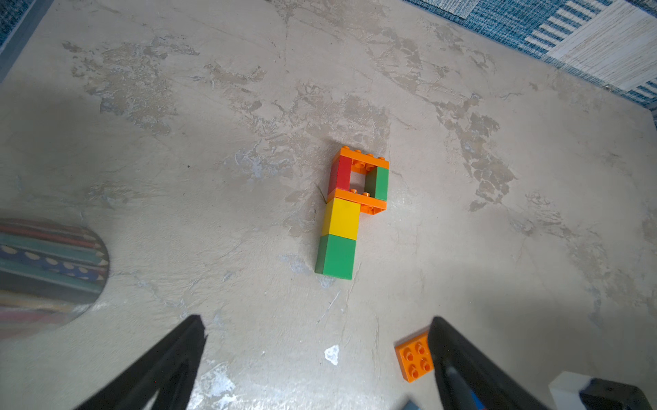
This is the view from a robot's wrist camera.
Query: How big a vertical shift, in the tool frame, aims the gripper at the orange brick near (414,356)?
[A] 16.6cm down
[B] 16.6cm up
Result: [A] 16.6cm down
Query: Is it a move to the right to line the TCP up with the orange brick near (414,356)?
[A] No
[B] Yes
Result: [B] Yes
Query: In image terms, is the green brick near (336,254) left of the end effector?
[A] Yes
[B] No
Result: [B] No
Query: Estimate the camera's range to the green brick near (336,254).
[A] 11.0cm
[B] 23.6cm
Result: [B] 23.6cm
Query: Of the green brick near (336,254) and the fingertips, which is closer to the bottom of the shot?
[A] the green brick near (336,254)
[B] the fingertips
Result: [B] the fingertips
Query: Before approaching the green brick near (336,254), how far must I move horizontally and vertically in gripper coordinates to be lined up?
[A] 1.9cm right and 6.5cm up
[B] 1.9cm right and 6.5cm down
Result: [B] 1.9cm right and 6.5cm down
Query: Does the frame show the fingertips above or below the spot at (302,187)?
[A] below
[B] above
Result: [A] below
